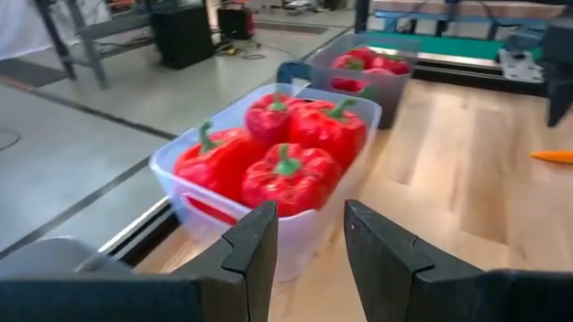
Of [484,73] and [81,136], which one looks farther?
[81,136]

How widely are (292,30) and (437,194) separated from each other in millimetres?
4689

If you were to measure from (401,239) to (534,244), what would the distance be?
263mm

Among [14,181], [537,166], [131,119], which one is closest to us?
[537,166]

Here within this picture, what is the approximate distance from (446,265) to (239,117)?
28.0 cm

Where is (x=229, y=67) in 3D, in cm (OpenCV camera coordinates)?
(-64.2, -106.2, 335.9)

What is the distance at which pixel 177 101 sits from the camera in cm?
266.9

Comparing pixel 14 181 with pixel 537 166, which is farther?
pixel 14 181

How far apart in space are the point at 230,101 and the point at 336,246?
8.168 ft

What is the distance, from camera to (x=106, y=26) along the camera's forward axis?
303.4cm

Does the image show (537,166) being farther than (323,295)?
Yes

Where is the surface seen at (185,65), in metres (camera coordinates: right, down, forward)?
(-1.158, -1.101, 3.409)

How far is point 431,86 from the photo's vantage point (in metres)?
0.540

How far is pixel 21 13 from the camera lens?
3.583m

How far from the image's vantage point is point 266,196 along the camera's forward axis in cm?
20.5

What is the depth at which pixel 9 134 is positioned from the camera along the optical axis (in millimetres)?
2228

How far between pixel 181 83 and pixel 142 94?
0.389 metres

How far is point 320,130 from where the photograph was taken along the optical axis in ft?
0.866

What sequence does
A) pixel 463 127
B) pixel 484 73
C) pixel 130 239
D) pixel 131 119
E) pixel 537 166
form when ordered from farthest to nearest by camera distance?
1. pixel 131 119
2. pixel 484 73
3. pixel 463 127
4. pixel 537 166
5. pixel 130 239

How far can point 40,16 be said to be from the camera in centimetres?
302.3

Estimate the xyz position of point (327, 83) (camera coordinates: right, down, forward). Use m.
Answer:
(0.057, -0.107, 0.413)

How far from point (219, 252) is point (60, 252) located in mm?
166

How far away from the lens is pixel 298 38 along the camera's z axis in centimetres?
414.2
